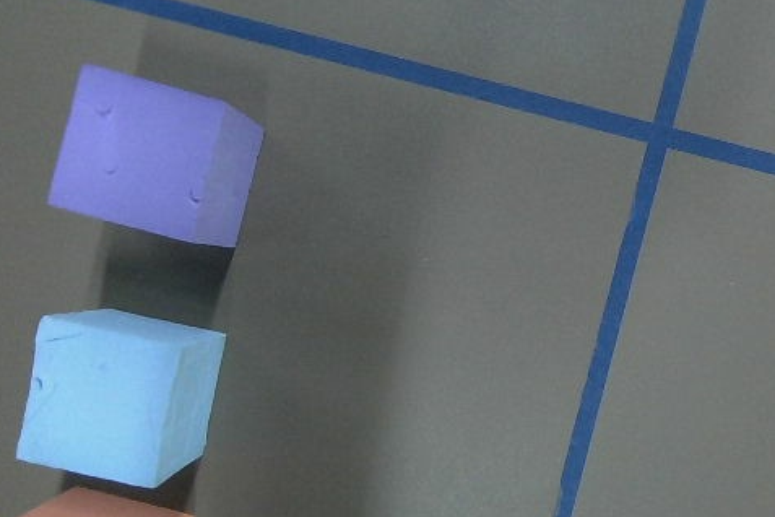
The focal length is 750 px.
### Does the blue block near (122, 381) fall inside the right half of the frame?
No

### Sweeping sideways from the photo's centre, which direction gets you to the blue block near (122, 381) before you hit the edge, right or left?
Left

